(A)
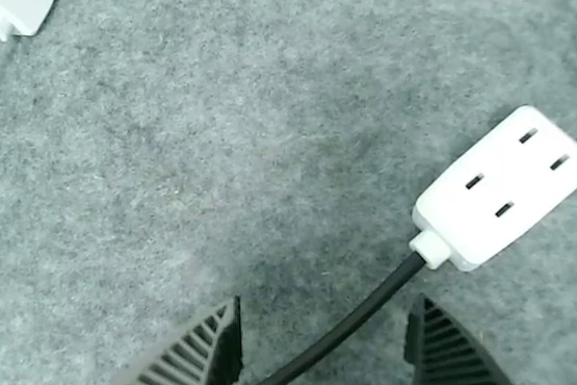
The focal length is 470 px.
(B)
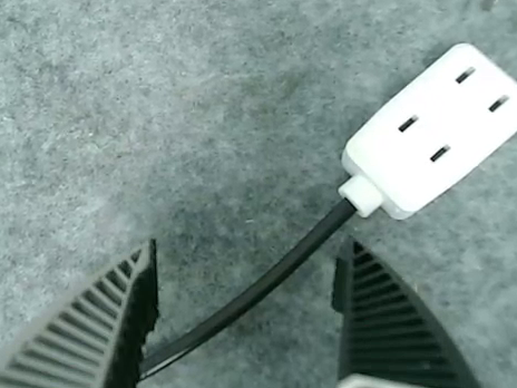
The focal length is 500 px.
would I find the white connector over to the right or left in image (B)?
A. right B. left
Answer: A
